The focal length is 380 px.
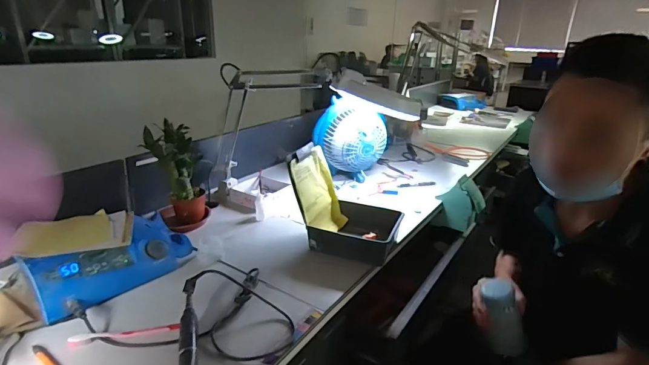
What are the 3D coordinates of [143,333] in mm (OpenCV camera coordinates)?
(-264, 222, 557)

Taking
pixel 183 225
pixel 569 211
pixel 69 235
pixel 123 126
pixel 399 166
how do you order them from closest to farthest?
pixel 69 235 < pixel 569 211 < pixel 183 225 < pixel 399 166 < pixel 123 126

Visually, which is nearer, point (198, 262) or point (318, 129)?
point (198, 262)

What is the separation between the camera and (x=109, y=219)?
70.0 cm

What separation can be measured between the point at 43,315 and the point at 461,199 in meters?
0.918

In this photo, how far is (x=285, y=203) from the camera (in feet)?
3.155

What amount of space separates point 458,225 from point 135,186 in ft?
2.706

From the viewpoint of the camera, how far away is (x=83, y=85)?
1.592m

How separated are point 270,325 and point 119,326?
9.09 inches

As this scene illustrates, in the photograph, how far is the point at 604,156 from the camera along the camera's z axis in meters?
0.577

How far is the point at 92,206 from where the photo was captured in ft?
2.460

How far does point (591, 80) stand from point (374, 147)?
599 millimetres

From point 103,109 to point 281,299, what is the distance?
4.879 feet

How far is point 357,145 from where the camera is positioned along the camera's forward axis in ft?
3.566

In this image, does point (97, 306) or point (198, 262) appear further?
point (198, 262)

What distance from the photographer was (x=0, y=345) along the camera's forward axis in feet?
1.682

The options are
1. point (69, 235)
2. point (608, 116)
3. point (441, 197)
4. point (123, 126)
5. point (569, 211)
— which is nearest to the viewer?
point (608, 116)

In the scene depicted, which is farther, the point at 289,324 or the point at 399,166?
the point at 399,166

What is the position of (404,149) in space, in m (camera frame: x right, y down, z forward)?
(0.306, -0.127, 1.465)

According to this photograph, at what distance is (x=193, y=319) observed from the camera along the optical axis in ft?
1.848

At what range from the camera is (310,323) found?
0.597 m

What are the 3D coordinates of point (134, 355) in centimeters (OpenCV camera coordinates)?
(-26.0, 23.6, 52.1)

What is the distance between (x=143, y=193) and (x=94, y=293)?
1.077ft
